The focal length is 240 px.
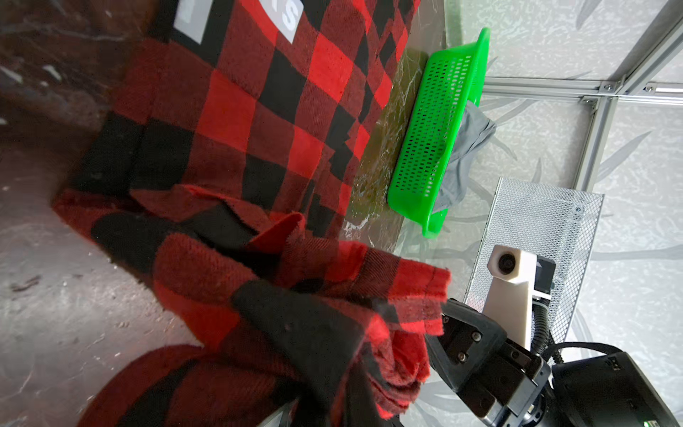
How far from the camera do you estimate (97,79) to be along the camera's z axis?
109mm

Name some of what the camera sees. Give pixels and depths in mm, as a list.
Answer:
- red-and-black shirt (229, 110): 151 mm

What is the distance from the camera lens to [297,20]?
0.17m

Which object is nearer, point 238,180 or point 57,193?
point 57,193

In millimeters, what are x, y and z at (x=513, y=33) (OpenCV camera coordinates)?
(389, -375, 536)

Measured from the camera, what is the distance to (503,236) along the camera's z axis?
603 millimetres

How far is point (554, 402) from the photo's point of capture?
222 mm

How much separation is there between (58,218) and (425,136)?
0.47 m

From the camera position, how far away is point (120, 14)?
0.11 metres

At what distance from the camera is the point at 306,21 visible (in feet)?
0.59

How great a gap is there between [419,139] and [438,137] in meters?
0.04

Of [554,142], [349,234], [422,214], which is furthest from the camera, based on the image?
[554,142]

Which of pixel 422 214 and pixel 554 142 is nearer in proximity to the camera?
pixel 422 214

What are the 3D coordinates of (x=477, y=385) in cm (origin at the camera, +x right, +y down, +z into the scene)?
(11.3, 13.3, 19.7)

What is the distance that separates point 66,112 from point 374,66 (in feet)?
0.88

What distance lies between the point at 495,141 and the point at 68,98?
79.7 cm

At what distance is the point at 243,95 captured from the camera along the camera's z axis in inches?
6.16

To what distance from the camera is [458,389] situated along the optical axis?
7.98 inches
